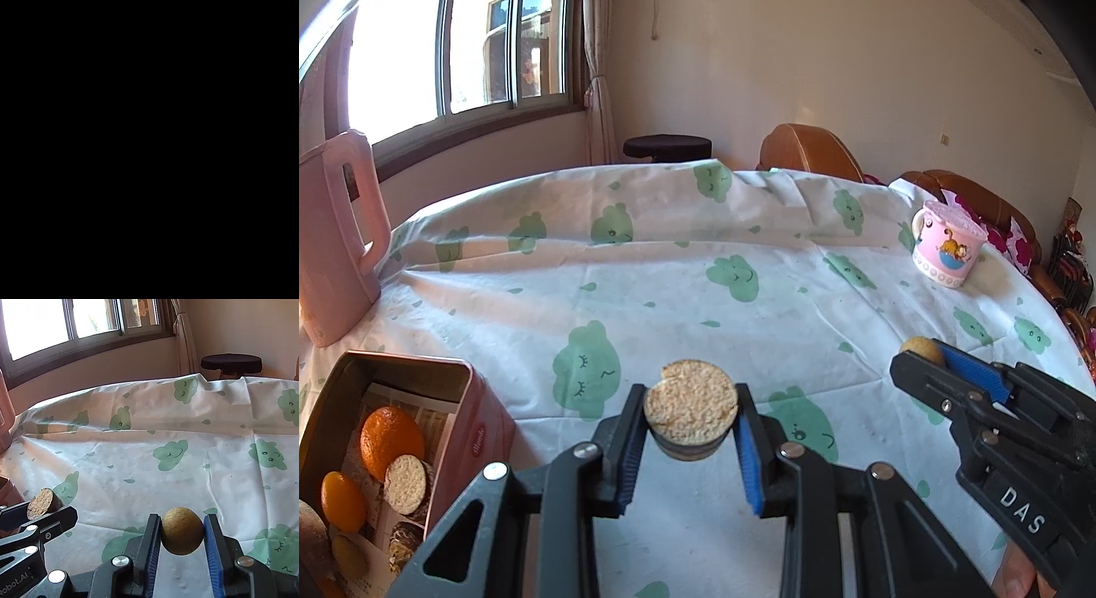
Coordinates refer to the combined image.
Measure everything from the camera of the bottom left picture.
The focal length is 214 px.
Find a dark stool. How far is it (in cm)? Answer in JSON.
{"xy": [230, 362], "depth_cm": 170.7}
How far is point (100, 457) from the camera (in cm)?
29.3
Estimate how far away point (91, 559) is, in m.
0.161
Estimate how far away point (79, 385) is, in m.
1.282
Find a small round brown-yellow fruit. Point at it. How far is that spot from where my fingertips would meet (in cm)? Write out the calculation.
Where the fingertips would meet: at (181, 524), depth ≈ 12.9 cm
Small round brown-yellow fruit: at (182, 535), depth ≈ 10.6 cm
Forward = object depth − fingertip depth = 10.6 − 12.9 = -2.3 cm
Right of the fingertips ≈ 0.0 cm
Down from the fingertips ≈ 0.0 cm
Distance = √(forward² + right² + down²) = √((-2.3)² + 0.0² + 0.0²) = 2.3 cm
